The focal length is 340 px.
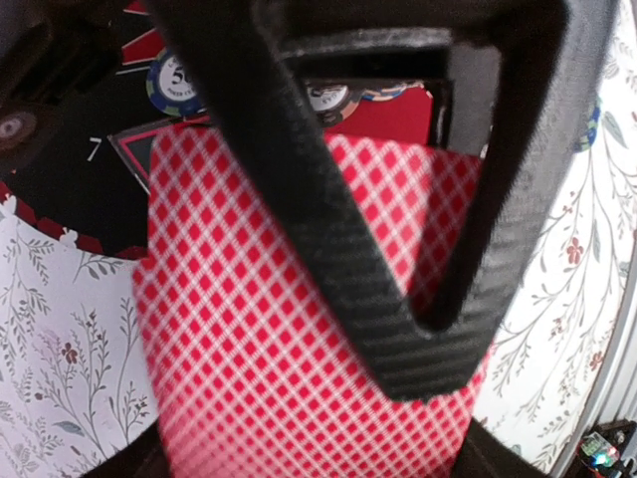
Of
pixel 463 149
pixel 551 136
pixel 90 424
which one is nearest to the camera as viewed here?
pixel 551 136

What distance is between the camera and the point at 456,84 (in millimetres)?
60

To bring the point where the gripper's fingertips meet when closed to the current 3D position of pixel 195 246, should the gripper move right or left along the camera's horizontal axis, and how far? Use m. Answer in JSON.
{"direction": "left", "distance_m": 0.018}

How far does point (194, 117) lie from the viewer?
0.15m

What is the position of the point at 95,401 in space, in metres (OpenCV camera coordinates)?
(-0.146, 0.111, 0.174)

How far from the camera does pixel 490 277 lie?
42 millimetres

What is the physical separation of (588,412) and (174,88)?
13.91 inches

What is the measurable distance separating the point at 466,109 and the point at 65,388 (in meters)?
0.27

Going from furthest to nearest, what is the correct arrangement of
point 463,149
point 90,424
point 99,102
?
1. point 90,424
2. point 99,102
3. point 463,149

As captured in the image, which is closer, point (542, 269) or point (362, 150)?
point (362, 150)

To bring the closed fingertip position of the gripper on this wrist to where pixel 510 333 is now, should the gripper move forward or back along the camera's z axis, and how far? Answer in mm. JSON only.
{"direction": "forward", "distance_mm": 79}

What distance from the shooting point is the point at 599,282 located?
0.562 ft

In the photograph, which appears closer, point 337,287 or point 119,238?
point 337,287

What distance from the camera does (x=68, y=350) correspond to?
17.0 cm

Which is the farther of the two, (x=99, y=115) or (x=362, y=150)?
(x=99, y=115)

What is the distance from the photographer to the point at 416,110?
158 mm

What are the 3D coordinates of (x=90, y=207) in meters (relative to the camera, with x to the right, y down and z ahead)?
(-0.125, -0.015, 0.159)

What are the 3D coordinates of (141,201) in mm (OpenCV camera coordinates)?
(-90, -17, 159)

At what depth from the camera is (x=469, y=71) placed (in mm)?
59

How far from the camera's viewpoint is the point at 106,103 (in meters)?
0.15

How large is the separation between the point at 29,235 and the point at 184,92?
0.14 meters

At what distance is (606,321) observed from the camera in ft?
0.57

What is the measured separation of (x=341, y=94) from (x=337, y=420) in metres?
0.12

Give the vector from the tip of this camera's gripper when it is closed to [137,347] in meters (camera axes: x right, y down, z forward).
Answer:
(-0.103, 0.013, 0.076)

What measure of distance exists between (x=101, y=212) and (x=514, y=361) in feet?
0.84

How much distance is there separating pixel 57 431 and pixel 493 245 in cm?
30.0

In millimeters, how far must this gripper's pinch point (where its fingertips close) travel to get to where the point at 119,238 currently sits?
134
